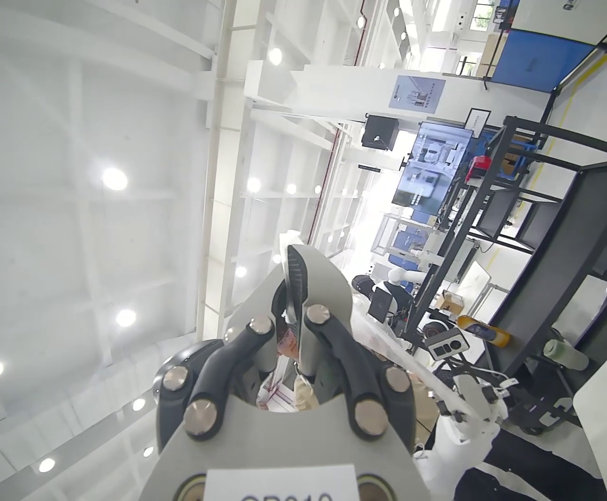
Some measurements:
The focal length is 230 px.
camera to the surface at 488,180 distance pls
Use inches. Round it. 25 in
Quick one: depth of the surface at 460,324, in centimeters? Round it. 85 cm
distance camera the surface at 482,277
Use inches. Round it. 63 in
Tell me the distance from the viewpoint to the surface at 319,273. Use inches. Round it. 4 in
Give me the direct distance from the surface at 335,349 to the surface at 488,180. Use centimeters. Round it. 83 cm
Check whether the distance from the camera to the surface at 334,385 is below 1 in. no
